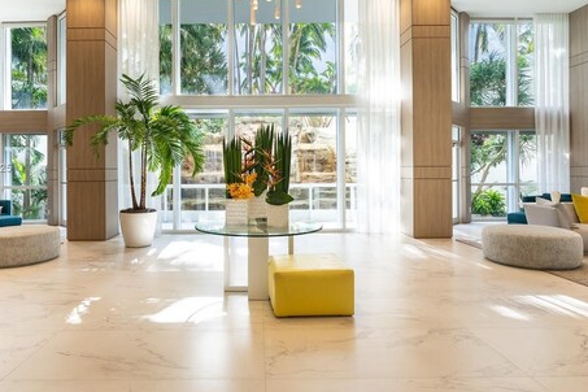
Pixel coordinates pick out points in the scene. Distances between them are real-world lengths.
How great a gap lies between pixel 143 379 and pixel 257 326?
1.12 metres

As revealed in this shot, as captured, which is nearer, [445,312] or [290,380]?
[290,380]

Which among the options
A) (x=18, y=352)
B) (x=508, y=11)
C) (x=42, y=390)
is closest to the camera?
(x=42, y=390)

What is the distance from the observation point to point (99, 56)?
7.41 m

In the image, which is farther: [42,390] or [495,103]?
[495,103]

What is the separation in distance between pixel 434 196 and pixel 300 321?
511cm

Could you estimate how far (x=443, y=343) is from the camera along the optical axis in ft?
10.8

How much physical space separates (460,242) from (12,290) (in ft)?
21.6

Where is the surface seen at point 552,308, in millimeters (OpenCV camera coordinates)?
(2262, 979, 4181)

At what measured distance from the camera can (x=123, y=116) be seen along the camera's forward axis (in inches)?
280

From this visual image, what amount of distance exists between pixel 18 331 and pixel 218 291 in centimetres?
183

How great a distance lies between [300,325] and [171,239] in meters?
4.93

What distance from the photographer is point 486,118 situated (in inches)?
427

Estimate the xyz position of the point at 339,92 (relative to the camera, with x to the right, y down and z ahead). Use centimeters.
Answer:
(89, -207, 890)

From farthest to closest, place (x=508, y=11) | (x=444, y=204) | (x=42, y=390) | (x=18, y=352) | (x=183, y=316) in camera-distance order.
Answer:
1. (x=508, y=11)
2. (x=444, y=204)
3. (x=183, y=316)
4. (x=18, y=352)
5. (x=42, y=390)

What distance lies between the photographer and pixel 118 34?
8153 millimetres

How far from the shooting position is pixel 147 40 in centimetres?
828

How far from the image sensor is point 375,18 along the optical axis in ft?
28.1

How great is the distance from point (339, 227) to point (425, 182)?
6.30ft

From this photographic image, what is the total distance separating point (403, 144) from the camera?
853 cm

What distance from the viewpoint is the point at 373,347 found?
10.5ft

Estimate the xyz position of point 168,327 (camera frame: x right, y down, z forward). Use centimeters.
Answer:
(-99, 103, 350)

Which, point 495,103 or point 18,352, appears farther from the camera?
point 495,103
